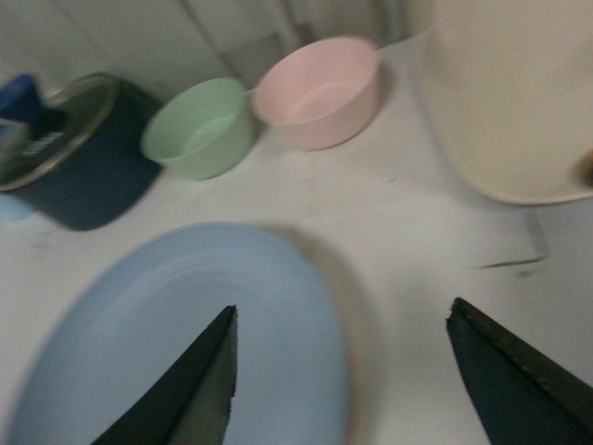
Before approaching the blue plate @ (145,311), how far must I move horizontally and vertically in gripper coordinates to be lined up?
left by 129mm / down by 134mm
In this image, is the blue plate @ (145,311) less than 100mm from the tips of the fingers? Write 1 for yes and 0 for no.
0
